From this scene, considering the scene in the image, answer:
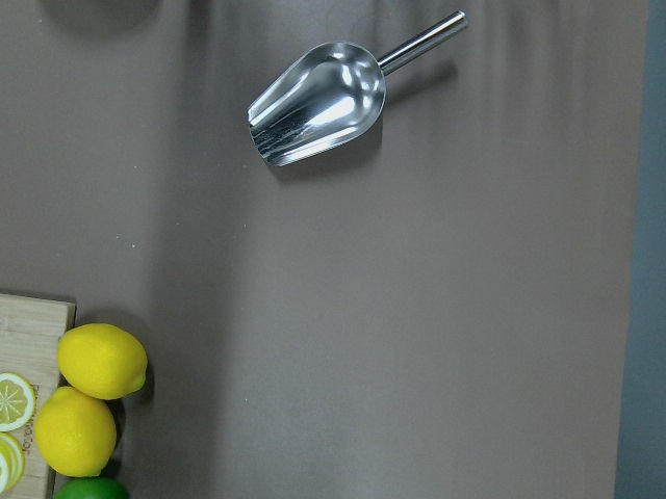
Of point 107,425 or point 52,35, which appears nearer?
point 107,425

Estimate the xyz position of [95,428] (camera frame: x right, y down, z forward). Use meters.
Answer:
(-0.226, 0.171, 0.454)

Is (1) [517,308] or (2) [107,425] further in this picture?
(1) [517,308]

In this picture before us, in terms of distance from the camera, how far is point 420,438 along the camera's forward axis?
501 millimetres

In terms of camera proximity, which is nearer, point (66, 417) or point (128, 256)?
point (66, 417)

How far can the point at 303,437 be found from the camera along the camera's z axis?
0.500 meters

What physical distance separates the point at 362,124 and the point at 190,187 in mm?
192

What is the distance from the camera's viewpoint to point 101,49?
0.513 meters

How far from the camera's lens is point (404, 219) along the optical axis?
20.01 inches

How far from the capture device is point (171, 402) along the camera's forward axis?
19.72 inches

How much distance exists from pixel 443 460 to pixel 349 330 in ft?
0.547

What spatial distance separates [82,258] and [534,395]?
495 millimetres

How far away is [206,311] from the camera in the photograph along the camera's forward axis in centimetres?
50.4

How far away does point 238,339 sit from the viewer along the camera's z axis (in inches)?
19.82

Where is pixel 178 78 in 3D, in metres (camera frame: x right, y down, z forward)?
(-0.166, -0.181, 0.512)

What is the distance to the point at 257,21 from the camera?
0.515m

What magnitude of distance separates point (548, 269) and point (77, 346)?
474mm

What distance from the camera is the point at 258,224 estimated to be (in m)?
0.508

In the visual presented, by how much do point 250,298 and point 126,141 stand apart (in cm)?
21.2

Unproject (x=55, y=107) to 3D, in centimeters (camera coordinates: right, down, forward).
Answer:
(-29.6, -15.0, 51.1)

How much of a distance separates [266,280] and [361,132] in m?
0.180
